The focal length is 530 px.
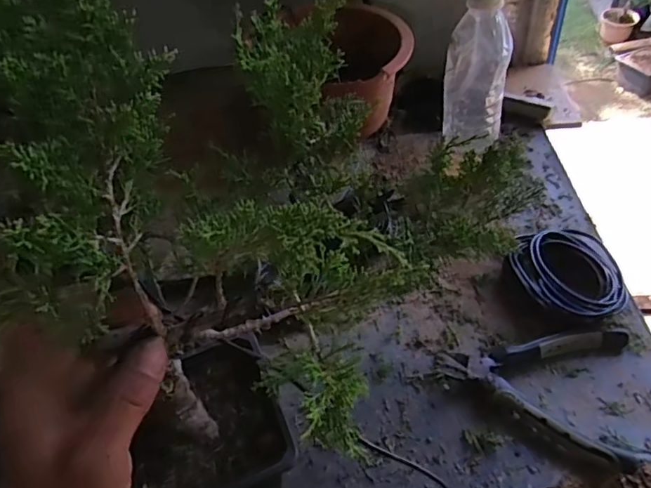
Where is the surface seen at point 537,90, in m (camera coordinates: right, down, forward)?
(0.292, -0.210, 0.718)

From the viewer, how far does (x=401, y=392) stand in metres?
0.437

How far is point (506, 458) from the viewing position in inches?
15.31

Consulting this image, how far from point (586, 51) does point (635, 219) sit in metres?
1.167

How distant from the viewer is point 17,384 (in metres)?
0.269

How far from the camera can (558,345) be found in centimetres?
43.3

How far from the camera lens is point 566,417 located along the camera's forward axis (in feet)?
1.333

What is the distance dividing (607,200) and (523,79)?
1047 millimetres

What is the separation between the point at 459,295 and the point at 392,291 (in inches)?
2.50

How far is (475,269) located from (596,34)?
2341mm

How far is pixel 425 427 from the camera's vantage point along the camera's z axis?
415mm

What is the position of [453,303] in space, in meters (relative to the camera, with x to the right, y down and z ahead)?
(0.120, 0.056, 0.492)

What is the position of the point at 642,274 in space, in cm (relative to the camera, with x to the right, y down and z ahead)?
(90.8, 9.0, 148.4)

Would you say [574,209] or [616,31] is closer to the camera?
[574,209]

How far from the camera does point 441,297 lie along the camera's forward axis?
0.497 m

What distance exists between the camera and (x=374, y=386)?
0.444m

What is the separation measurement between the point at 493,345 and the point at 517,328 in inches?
1.16

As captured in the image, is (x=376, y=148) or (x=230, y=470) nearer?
(x=230, y=470)

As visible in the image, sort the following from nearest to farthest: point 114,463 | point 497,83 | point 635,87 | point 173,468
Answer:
point 114,463
point 173,468
point 497,83
point 635,87

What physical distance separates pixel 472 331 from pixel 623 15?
238.8cm

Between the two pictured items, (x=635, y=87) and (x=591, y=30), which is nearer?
(x=635, y=87)

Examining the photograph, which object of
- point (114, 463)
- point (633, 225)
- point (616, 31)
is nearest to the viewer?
point (114, 463)

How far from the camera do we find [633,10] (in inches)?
92.83
